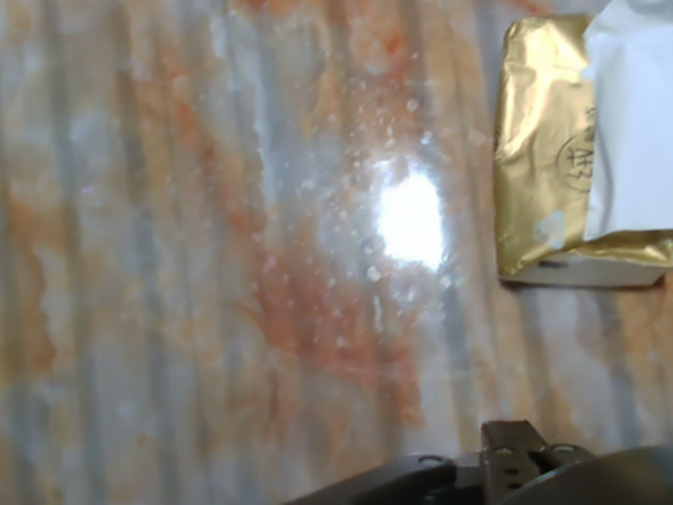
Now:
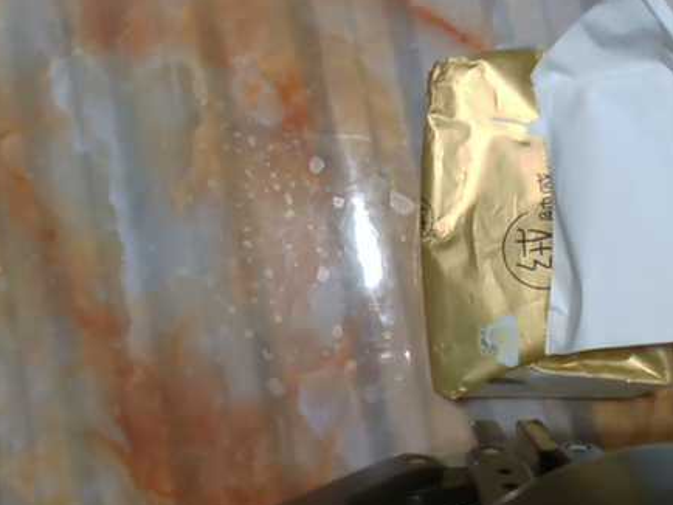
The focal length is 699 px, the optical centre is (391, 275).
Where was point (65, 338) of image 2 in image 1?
[218, 231]
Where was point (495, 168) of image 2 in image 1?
[553, 103]
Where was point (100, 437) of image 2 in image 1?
[241, 305]
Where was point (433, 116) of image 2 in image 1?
[508, 63]
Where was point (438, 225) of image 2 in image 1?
[507, 146]
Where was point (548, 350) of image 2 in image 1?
[585, 237]
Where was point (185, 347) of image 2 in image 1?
[307, 241]
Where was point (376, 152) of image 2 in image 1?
[458, 96]
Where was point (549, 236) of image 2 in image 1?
[591, 153]
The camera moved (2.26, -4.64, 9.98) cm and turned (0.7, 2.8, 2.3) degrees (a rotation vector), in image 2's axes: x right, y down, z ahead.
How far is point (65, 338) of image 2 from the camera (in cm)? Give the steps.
Same point in image 1: (218, 231)
Lens distortion: small
Corrected for the turn = (218, 231) rotated by (-0.7, -2.8, -2.3) degrees = (180, 247)
Disparity in x = 180 - 65 = 115 px
Pixels from centre = 180 - 391 = -211 px
Depth = (focal length * move right - pixels from centre * move ahead) / disparity = (699 * 2.26 - (-211) * 9.98) / 115 = (1579.74 - (-2105.78)) / 115 = 3685.52 / 115 = 32.0 cm
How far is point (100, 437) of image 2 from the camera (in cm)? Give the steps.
Same point in image 1: (241, 305)
Lens distortion: small
Corrected for the turn = (241, 305) rotated by (-0.7, -2.8, -2.3) degrees = (206, 321)
Disparity in y = 321 - 437 = -116 px
Pixels from centre = 321 - 275 = 46 px
Depth = (focal length * move down - pixels from centre * move ahead) / disparity = (699 * (-4.64) - 46 * 9.98) / (-116) = (-3243.36 - 459.08) / (-116) = -3702.44 / (-116) = 31.9 cm
